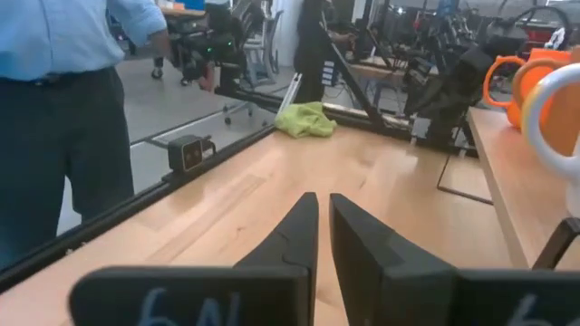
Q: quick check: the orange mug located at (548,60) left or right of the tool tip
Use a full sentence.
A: The lateral correction needed for the orange mug located at (548,60) is to the right.
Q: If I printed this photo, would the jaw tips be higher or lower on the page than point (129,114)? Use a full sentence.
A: The jaw tips are lower in the photo.
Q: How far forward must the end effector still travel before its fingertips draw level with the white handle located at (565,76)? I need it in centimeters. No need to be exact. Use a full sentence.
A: Along the tool axis, the white handle located at (565,76) sits beyond the tool tip by 7cm.
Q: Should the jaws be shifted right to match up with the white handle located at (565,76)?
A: Yes
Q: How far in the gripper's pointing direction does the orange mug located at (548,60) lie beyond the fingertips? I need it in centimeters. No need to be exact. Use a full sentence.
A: Measured along the approach axis, the fingertips are short of the orange mug located at (548,60) by 17cm.
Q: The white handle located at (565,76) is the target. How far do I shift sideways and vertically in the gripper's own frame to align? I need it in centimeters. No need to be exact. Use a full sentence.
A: To center the white handle located at (565,76) on the tool axis, the gripper moves 14cm to the right and 4cm up.
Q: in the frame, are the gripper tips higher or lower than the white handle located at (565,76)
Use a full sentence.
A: The gripper tips are lower in the frame.
